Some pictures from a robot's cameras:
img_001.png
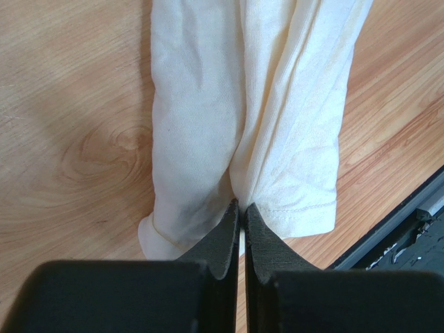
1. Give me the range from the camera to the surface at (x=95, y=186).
The camera is 13.3 cm from the surface at (x=95, y=186).
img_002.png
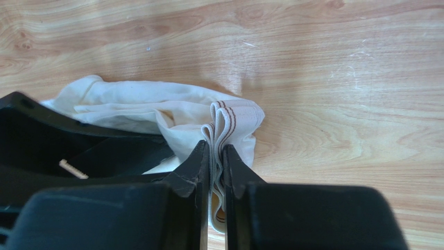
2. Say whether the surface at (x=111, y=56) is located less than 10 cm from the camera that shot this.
No.
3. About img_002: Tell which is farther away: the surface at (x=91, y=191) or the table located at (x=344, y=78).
The table located at (x=344, y=78), I'd say.
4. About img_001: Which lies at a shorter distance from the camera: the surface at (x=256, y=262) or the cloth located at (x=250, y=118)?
Should be the surface at (x=256, y=262).
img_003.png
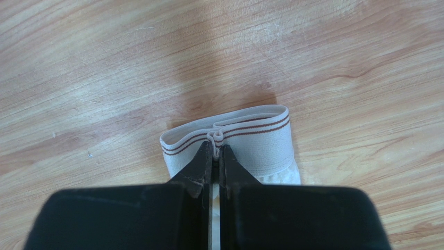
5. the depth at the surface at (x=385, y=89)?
It's roughly 14.7 cm from the lens.
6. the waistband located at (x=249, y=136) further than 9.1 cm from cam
Yes.
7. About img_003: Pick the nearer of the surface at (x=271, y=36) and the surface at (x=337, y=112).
It's the surface at (x=271, y=36).
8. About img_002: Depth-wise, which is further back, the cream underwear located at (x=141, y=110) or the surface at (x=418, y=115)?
Looks like the cream underwear located at (x=141, y=110).
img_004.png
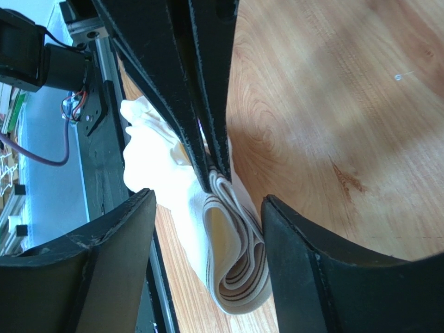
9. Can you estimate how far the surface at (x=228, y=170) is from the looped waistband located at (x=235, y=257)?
I get 4.2 cm.
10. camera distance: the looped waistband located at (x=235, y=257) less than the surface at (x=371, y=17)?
Yes.
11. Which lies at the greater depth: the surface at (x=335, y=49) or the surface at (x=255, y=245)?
I think the surface at (x=335, y=49).
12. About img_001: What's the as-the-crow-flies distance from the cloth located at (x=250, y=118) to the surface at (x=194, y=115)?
About 2.4 cm, straight-line.
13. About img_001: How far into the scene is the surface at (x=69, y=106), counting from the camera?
The depth is 11.9 cm.
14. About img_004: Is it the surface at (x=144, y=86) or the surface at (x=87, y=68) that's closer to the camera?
The surface at (x=144, y=86), it seems.
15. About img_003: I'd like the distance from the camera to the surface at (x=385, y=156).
Its depth is about 17.3 cm.
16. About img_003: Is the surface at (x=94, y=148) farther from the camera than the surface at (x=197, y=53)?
Yes.
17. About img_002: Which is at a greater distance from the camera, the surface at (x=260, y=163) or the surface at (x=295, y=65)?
The more distant is the surface at (x=260, y=163).
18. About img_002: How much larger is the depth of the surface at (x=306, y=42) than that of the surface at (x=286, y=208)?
Close to 10.7 cm.
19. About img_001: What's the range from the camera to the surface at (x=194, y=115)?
I'd estimate 12.9 cm.
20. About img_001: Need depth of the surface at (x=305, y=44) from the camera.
Around 12.8 cm.
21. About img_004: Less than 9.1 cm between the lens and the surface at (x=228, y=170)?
No.
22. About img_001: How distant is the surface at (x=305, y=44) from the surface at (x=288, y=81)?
1.7 cm or so.
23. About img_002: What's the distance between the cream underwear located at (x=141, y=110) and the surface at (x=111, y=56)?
My estimate is 6.2 cm.
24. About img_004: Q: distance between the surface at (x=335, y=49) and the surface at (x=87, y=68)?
Roughly 38.2 cm in a straight line.
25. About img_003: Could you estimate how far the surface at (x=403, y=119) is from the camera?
The camera is 15.8 cm from the surface at (x=403, y=119).
